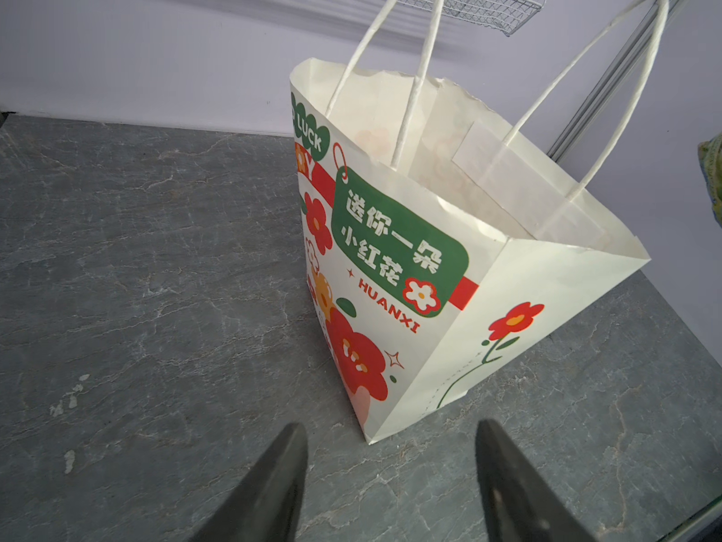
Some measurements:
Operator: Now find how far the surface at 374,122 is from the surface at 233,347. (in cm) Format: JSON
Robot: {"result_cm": 27.5}
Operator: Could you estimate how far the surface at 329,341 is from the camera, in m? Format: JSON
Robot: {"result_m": 0.324}
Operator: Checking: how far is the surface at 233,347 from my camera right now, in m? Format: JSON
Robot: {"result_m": 0.364}
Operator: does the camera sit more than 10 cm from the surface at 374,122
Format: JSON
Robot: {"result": true}
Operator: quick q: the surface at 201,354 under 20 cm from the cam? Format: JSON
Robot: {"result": false}
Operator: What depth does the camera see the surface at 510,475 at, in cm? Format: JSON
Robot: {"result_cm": 6.8}
